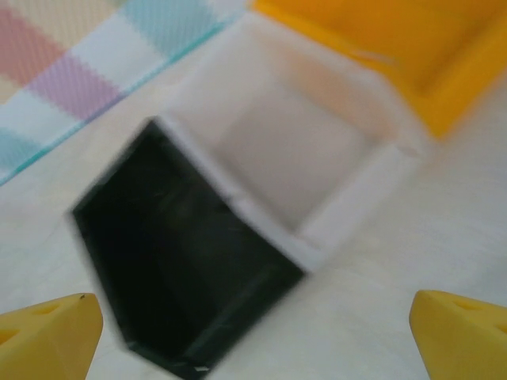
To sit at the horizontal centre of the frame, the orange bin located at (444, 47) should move left.
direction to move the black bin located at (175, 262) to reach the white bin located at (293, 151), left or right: right
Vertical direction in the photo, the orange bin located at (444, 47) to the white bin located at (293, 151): down.
